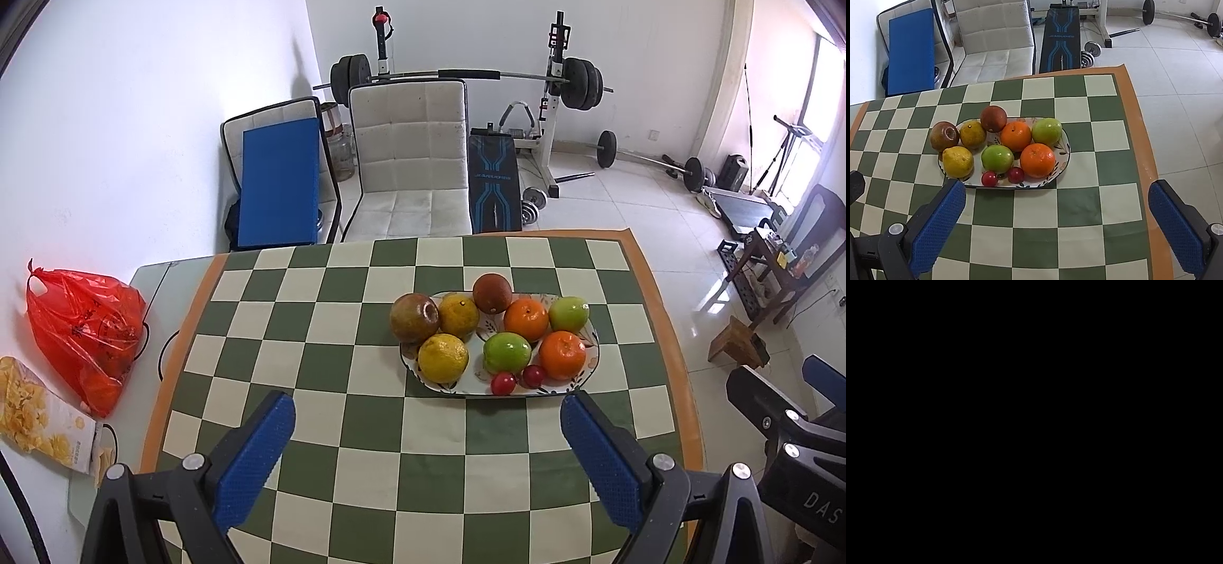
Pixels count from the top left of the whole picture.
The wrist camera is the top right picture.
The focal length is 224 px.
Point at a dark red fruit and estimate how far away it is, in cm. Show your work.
Pixel: (993, 118)
Edges: (985, 130), (1001, 107)
Size in the image = sqrt((1001 - 985)**2 + (130 - 107)**2) = 28 px
Physical size ~ 5.5 cm
Distance from the camera = focal length * physical size / size in the image = 224 * 5.5 / 28 = 44.0 cm
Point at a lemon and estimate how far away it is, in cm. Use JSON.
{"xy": [957, 161], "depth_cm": 37.5}
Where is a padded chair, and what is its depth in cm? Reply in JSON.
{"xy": [994, 27], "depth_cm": 107.3}
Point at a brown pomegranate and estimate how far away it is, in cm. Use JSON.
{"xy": [944, 137], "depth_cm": 39.4}
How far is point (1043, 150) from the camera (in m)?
0.391
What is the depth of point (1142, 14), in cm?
215.0
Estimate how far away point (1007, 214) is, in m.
0.374
